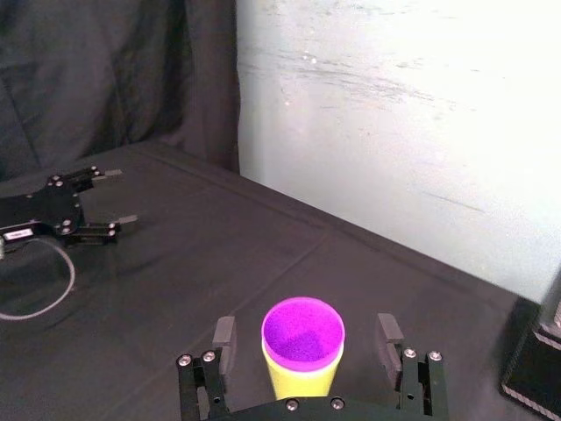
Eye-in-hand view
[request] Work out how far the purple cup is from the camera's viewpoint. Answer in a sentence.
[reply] Its depth is about 28.6 centimetres.
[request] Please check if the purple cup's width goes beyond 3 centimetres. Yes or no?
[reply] Yes
